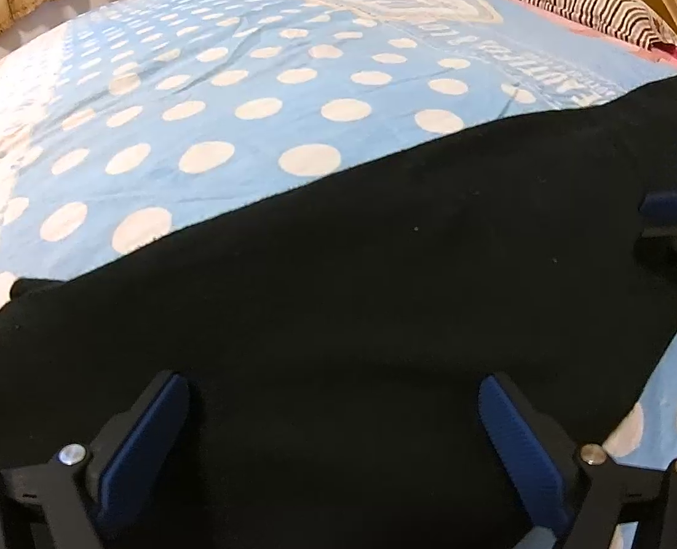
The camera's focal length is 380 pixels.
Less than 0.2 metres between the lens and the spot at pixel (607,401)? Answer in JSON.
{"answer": true}
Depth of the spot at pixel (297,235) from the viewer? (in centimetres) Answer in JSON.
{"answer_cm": 14.0}
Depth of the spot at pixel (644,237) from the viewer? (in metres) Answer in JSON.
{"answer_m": 0.137}
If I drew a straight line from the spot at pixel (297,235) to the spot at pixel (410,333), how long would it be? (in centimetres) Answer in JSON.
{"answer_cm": 5.5}
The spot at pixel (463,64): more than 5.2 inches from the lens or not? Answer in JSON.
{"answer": true}
